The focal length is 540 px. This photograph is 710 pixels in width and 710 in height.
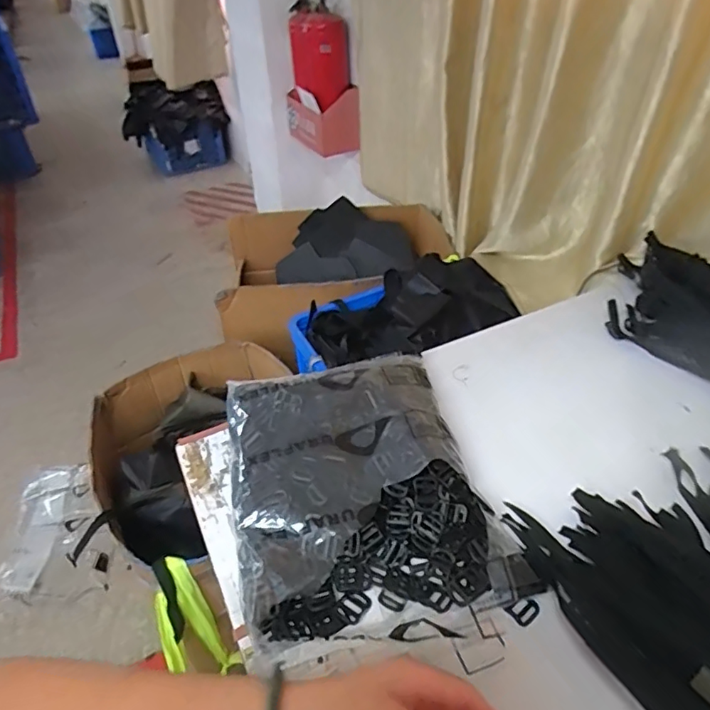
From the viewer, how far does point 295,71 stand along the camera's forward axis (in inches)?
69.64

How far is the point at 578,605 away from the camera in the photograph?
1.615ft

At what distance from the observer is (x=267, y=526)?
0.551 meters

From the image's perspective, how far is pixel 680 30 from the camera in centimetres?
72.8

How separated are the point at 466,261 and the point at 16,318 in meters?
1.803

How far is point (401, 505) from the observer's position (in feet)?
1.857

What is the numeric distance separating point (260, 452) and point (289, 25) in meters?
1.628

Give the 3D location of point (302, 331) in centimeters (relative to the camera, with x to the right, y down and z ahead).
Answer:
(-10.8, -4.8, 111.4)

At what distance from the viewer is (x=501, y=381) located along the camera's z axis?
2.492ft

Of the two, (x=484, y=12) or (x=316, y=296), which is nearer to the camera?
(x=484, y=12)

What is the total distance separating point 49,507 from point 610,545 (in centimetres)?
136.4

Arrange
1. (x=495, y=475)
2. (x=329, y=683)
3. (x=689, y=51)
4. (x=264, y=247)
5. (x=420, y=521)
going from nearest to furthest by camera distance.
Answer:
(x=329, y=683) < (x=420, y=521) < (x=495, y=475) < (x=689, y=51) < (x=264, y=247)

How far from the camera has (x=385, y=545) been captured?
54.6 cm

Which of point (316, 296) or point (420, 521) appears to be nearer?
point (420, 521)

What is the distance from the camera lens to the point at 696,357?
72.4 centimetres

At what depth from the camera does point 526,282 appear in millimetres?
1152

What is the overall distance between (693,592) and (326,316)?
2.650 feet

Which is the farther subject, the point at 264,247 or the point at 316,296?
the point at 264,247

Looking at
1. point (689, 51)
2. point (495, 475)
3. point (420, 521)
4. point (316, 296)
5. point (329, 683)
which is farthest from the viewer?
point (316, 296)

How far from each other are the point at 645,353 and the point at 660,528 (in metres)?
0.321

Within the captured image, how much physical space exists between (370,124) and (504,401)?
4.158 ft

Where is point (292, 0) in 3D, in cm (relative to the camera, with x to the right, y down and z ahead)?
(-19.7, -111.0, 168.6)

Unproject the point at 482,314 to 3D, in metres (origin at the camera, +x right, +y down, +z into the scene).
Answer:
(0.264, -0.083, 1.113)
